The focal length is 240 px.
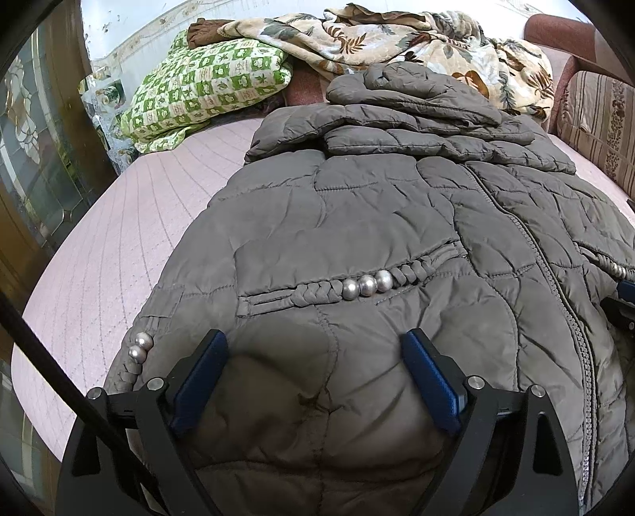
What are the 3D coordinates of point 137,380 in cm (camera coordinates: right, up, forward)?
(-9.4, -6.0, 9.2)

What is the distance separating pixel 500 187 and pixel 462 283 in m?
0.142

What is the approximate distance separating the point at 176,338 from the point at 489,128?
1.252 ft

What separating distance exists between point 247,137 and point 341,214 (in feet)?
1.264

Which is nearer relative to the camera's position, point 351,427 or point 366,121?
point 351,427

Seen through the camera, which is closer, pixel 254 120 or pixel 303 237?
pixel 303 237

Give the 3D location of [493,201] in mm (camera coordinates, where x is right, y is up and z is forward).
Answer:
(151, 54, 162)

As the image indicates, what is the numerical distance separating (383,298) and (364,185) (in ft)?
0.350

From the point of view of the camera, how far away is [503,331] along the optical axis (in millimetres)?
85

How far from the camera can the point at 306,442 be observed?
0.075 m

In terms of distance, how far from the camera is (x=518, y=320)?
8.6 cm

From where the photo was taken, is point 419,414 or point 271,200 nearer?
point 419,414

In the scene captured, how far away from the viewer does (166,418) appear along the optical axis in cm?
5.3

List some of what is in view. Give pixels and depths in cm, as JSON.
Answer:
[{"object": "pink quilted cover", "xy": [118, 237], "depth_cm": 25.7}, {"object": "grey-brown quilted puffer jacket", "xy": [377, 222], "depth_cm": 15.3}, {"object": "green checked pillow", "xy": [206, 95], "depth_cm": 42.9}]

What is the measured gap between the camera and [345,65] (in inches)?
16.34

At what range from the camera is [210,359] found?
0.088 meters

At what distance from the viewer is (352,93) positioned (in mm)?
263

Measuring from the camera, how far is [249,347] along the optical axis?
10.5 cm
